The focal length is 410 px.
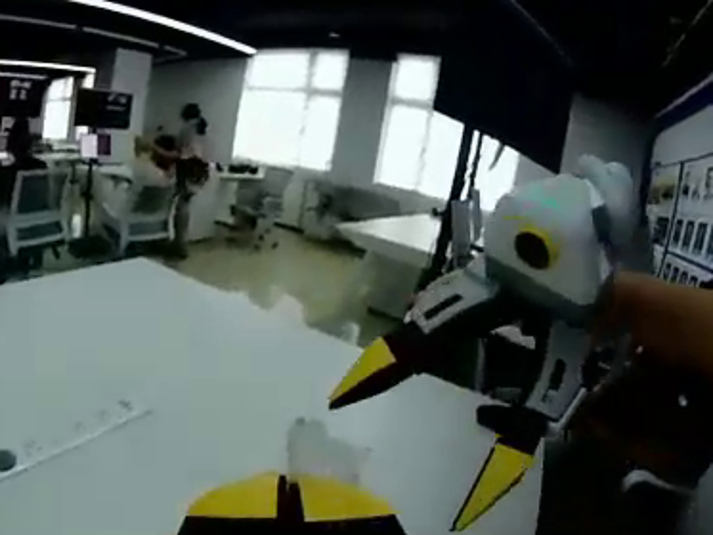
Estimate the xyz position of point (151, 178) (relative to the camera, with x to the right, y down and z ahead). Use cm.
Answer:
(-137.8, -62.9, 247.4)

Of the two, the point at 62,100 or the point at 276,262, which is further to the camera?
the point at 62,100

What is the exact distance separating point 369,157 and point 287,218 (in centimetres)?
134.1

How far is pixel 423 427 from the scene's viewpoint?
638 mm

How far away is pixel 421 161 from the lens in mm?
4851

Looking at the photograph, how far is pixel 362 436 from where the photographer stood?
58.2 centimetres

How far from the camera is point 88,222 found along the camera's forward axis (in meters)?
3.384

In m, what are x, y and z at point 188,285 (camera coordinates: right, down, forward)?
(-0.443, 0.046, 1.006)

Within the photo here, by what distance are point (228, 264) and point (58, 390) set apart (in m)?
3.336

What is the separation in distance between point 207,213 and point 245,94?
2.361m

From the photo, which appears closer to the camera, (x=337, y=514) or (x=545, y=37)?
(x=337, y=514)

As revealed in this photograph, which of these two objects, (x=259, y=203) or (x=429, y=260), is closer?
(x=429, y=260)

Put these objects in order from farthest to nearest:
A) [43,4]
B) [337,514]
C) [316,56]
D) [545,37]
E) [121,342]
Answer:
[316,56]
[43,4]
[545,37]
[121,342]
[337,514]

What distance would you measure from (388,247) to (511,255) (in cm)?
206.9

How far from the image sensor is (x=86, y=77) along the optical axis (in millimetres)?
5290

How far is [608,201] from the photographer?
17.8 cm

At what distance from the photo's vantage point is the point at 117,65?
5134mm

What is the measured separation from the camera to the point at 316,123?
17.163 ft

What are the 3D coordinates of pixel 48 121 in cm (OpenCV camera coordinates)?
(-511.5, -263.4, 511.6)

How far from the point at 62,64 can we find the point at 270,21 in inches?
153.65

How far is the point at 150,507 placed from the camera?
0.349 metres

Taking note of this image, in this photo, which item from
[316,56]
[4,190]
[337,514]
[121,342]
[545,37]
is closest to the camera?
[337,514]

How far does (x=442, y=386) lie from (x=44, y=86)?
3.516m
